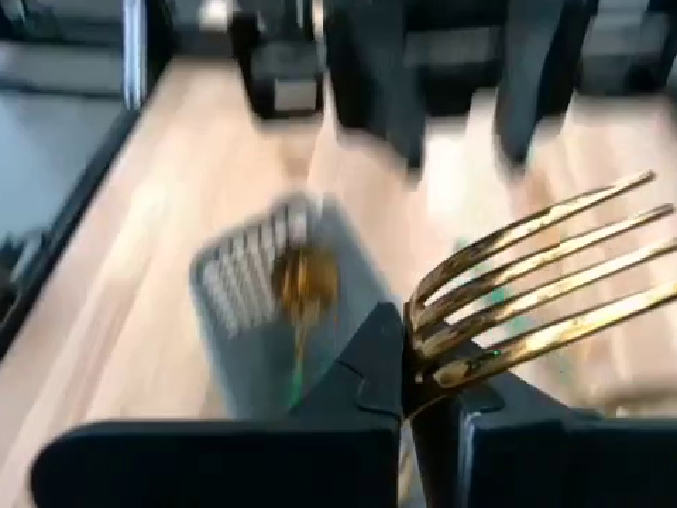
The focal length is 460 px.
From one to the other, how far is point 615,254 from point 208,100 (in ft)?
1.745

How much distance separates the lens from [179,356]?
414mm

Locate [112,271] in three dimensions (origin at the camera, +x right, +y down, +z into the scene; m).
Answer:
(-0.226, 0.018, 0.466)

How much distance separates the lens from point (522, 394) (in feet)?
0.209

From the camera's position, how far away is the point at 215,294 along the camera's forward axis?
33.3cm

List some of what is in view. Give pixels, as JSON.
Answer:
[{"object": "gold fork", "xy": [557, 285]}]

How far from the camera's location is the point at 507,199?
517 mm

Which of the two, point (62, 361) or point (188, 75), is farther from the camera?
point (188, 75)

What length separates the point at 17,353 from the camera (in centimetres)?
41.8

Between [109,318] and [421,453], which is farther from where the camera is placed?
[109,318]

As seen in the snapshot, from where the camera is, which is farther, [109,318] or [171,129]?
[171,129]

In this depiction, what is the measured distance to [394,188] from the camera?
52.7 centimetres

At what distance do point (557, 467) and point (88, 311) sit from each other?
0.479 m

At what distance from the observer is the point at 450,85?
0.206 m

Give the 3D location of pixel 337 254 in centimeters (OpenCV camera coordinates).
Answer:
(0.0, 0.0, 25.6)

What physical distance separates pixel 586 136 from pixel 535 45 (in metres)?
0.496

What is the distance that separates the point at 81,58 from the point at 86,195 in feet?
1.012

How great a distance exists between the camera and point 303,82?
21.6cm
